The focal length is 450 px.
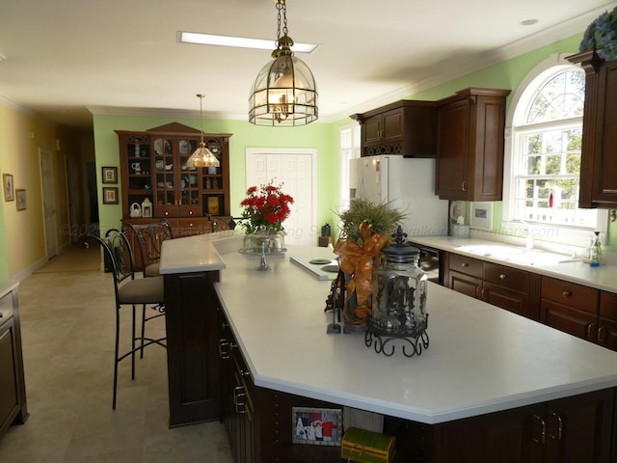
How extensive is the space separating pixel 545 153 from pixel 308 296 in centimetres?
292

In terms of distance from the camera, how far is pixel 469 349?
154 cm

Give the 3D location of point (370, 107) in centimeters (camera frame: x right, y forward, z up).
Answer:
(97, 704, 194)

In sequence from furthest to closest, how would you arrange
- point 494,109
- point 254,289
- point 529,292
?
point 494,109, point 529,292, point 254,289

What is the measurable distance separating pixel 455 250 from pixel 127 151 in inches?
223

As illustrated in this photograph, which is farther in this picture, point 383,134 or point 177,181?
point 177,181

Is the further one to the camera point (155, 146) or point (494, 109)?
point (155, 146)

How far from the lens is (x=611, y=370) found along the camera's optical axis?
1380 mm

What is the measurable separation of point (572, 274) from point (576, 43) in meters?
1.89

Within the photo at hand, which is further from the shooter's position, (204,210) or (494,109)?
(204,210)

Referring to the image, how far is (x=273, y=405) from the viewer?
4.72ft

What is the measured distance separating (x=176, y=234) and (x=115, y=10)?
4.70 metres

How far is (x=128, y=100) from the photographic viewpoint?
22.0 feet

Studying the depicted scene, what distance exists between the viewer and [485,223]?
15.3 ft

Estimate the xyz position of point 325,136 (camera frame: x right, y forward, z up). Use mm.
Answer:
(326, 8672, 1835)

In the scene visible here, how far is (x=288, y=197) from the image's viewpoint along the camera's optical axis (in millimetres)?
3188

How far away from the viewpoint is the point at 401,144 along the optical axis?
4926mm

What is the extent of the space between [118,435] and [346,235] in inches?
79.0

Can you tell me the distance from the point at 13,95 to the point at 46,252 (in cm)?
325

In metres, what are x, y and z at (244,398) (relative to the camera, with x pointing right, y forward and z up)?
(-0.25, 1.74, -0.65)

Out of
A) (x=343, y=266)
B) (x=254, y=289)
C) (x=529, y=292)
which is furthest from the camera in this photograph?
(x=529, y=292)

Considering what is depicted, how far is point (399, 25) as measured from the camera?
3564 millimetres

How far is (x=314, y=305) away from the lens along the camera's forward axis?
2.12m
